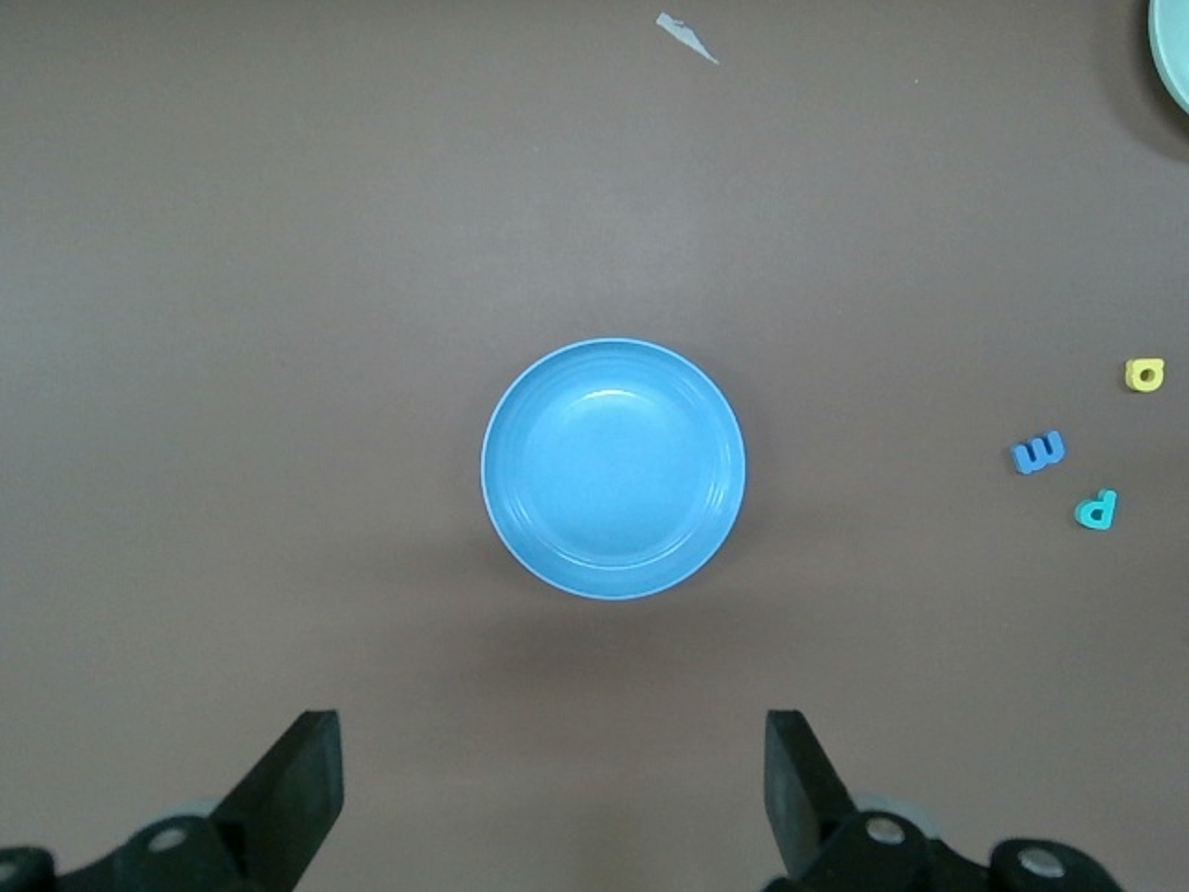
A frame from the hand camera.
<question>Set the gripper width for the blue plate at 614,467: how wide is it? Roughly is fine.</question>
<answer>Approximately 20 centimeters.</answer>
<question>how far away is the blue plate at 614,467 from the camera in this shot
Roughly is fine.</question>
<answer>Maybe 56 centimeters.</answer>
